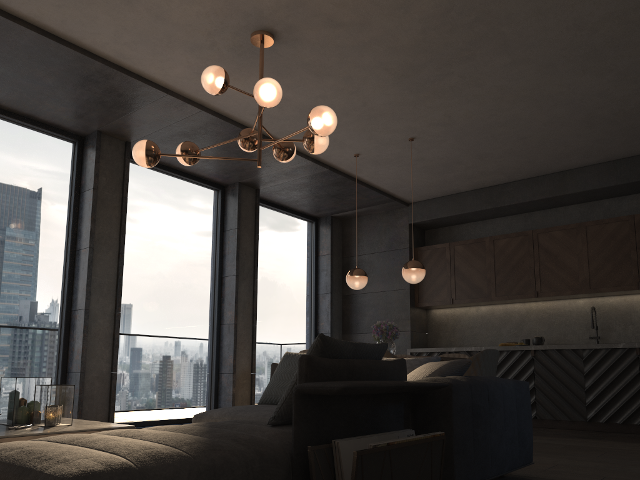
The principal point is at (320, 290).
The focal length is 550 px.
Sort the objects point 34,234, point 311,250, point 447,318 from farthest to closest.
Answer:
point 311,250 > point 447,318 > point 34,234

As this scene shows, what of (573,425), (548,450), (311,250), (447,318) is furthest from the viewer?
(311,250)

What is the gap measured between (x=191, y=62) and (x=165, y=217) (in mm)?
2384

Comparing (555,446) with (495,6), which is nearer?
(495,6)

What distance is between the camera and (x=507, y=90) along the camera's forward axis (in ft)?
15.7

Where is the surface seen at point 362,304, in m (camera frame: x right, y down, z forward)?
(0.64, 0.21, 8.31)

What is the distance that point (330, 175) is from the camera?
675 cm

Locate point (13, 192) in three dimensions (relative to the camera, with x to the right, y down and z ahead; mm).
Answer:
(-2851, -909, 5132)

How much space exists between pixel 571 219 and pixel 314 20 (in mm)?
4625

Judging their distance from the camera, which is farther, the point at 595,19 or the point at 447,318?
the point at 447,318

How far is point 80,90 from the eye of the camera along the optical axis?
475cm

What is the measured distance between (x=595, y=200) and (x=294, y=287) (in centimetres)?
414

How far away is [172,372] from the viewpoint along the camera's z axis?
633 centimetres

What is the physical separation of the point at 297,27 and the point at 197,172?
10.1 feet

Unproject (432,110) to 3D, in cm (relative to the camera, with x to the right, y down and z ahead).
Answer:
(105, -169, 517)

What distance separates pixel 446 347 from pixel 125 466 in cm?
671

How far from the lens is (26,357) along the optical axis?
5.10m

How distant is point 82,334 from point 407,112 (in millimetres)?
3721

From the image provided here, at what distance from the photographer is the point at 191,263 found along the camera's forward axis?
21.9ft

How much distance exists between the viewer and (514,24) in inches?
153

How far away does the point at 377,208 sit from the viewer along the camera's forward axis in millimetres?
8094

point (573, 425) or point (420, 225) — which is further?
point (420, 225)

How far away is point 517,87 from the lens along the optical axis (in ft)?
15.6
